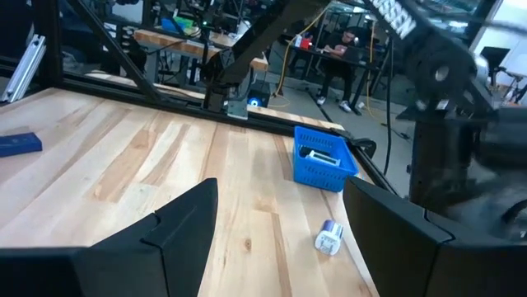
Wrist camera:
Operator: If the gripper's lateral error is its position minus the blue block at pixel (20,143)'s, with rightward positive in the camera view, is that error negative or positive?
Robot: positive
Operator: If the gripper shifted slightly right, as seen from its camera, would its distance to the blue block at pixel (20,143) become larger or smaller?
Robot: larger
